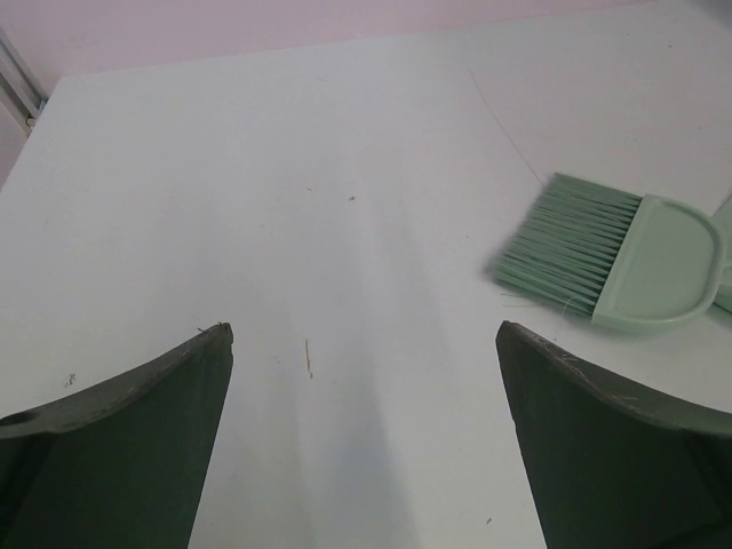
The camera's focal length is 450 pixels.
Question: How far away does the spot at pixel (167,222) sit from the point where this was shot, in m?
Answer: 0.337

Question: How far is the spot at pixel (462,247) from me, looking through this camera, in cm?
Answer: 30.7

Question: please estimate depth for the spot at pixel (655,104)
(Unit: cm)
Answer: 39.6

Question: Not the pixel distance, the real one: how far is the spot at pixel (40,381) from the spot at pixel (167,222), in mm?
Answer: 133

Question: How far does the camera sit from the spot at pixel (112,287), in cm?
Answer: 30.2

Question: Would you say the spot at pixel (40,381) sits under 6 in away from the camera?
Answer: No

